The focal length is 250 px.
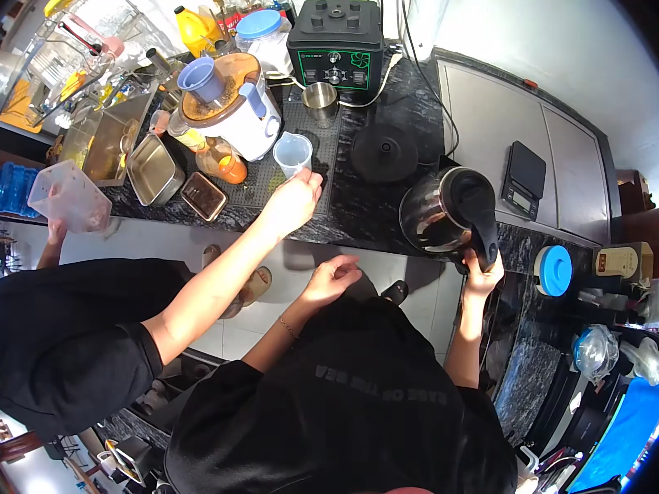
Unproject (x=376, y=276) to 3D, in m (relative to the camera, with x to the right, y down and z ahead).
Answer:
(0.263, 0.164, 1.386)

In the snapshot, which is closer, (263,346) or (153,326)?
(153,326)

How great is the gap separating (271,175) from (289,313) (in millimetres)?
341

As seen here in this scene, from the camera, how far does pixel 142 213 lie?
61.1cm

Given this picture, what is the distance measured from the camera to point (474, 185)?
0.319 m

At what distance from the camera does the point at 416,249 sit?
1.722 feet

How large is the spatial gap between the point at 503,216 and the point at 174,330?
0.727 metres

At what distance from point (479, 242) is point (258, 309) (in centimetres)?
131.1

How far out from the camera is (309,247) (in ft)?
4.768

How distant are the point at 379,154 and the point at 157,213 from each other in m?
0.621

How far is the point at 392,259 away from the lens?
4.485ft

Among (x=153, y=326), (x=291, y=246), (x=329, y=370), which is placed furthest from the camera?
(x=291, y=246)

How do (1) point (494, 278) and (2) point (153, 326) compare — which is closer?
(2) point (153, 326)

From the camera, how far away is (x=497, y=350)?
0.839 metres

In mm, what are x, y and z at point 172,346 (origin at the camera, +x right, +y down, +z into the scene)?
(-222, 142, 287)

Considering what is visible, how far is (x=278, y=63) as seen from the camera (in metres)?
0.519

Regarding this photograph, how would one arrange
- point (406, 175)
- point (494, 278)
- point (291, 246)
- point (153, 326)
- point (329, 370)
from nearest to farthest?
point (329, 370)
point (153, 326)
point (494, 278)
point (406, 175)
point (291, 246)

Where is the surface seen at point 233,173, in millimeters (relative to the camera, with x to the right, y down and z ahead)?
(-220, -173, 538)

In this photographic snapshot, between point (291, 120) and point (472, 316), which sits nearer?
point (472, 316)

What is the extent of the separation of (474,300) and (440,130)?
1.402ft

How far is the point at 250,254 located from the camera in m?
0.366

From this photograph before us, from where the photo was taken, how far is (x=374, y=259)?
4.495 feet

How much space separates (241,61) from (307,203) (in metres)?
0.325
